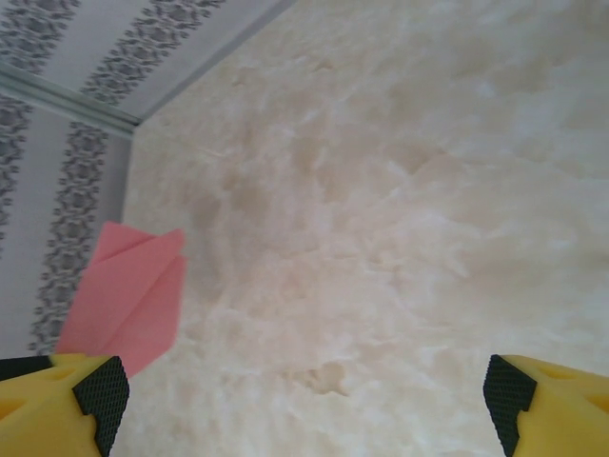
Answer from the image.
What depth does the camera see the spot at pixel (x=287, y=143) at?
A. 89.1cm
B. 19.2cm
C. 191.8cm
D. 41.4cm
D.
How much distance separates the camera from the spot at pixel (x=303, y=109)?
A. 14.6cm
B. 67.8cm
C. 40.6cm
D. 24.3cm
C.
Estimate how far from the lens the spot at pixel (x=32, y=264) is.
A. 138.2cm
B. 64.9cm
B.
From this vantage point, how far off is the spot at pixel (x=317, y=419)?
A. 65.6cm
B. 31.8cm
B.
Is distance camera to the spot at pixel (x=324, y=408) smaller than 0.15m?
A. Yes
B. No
B.
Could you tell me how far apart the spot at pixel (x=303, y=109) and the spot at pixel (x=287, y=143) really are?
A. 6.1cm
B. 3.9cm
B.
